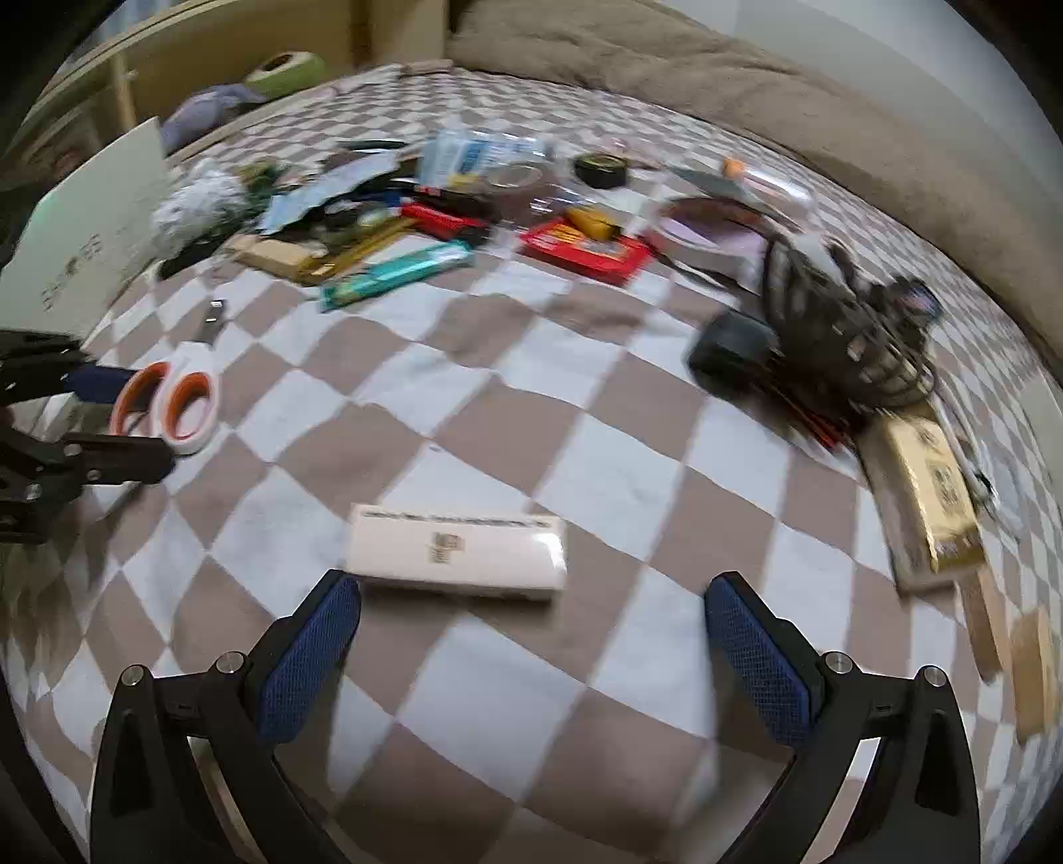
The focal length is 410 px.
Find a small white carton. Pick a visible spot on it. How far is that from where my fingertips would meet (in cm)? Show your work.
Where the fingertips would meet: at (538, 571), depth ≈ 12.9 cm
Small white carton: at (460, 552), depth ≈ 9.7 cm
Forward = object depth − fingertip depth = 9.7 − 12.9 = -3.2 cm
Right of the fingertips ≈ -1.9 cm
Down from the fingertips ≈ -1.4 cm
Distance = √(forward² + right² + down²) = √((-3.2)² + (-1.9)² + (-1.4)²) = 4.0 cm
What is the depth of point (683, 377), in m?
0.15
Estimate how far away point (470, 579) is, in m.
0.09
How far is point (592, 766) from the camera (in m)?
0.08
